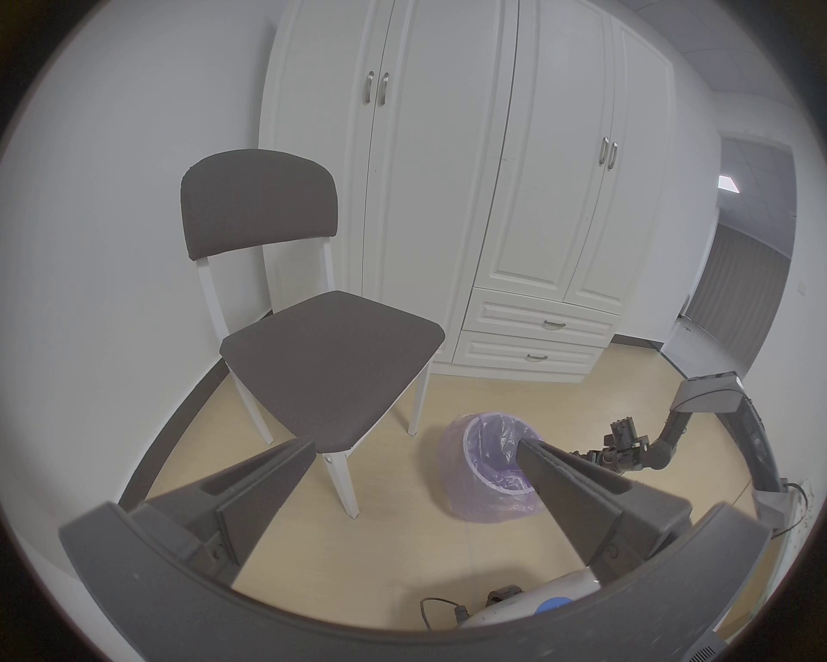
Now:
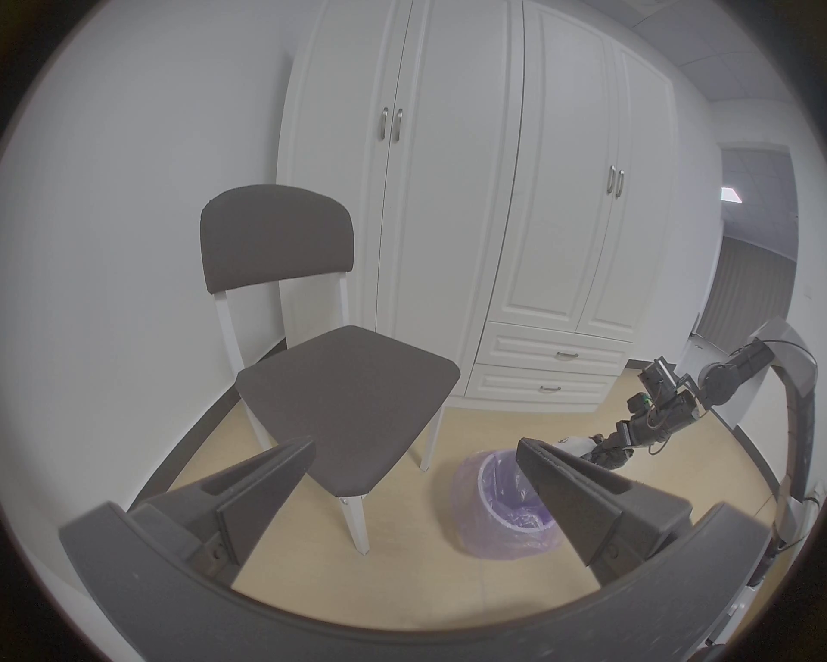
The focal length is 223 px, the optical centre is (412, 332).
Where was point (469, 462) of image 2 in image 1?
[455, 425]
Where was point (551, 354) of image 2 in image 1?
[538, 322]
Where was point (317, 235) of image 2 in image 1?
[300, 198]
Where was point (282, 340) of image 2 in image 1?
[269, 310]
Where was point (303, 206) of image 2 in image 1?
[285, 169]
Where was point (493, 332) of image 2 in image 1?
[480, 299]
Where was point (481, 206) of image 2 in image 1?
[469, 170]
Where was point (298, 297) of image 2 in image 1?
[283, 264]
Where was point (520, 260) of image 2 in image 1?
[509, 226]
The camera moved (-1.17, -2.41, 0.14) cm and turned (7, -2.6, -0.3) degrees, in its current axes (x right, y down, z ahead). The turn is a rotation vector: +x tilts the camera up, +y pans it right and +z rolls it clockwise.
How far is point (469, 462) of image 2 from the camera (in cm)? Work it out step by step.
Same point in image 1: (455, 425)
Lens distortion: too large to triangulate
Depth ~ 53.8 cm
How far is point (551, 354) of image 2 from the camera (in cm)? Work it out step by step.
Same point in image 1: (538, 322)
Lens distortion: too large to triangulate
Depth ~ 83.1 cm
